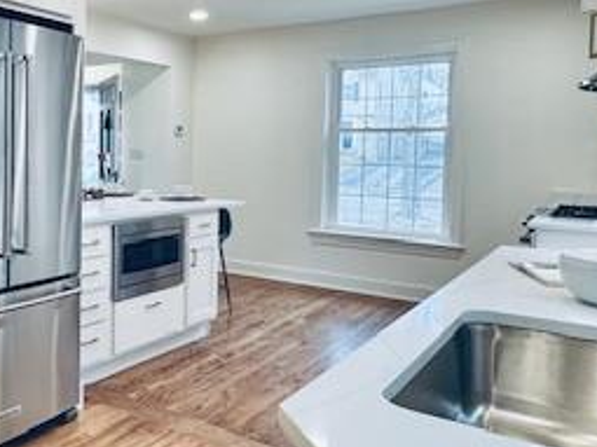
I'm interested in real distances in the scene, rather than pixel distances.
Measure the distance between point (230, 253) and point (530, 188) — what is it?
2810mm

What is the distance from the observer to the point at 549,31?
17.8ft

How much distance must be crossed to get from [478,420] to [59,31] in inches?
84.5

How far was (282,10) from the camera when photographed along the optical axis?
557 cm

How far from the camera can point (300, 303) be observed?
221 inches

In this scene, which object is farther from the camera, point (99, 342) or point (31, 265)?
point (99, 342)

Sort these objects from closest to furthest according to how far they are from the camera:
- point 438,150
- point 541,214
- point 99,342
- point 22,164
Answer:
point 22,164, point 99,342, point 541,214, point 438,150

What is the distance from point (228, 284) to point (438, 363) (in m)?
4.67

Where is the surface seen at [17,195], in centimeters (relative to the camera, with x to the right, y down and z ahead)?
(-112, -11, 233)

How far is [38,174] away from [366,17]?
4212 millimetres

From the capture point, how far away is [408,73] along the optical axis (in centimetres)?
602

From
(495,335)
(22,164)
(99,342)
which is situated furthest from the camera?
(99,342)

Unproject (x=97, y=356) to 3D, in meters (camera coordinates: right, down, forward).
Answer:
(-1.08, 0.71, 3.21)

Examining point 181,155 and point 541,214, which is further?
point 181,155

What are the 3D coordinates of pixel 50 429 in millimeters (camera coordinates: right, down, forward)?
(-1129, 944, 2700)

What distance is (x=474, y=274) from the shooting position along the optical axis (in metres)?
2.05

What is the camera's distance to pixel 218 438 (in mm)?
2800

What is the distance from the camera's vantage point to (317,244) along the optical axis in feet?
20.8

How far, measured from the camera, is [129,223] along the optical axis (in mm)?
3381

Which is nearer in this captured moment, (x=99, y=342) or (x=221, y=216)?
(x=99, y=342)

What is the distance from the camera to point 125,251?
3381mm

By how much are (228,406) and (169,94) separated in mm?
4074

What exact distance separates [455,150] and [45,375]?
4.19m
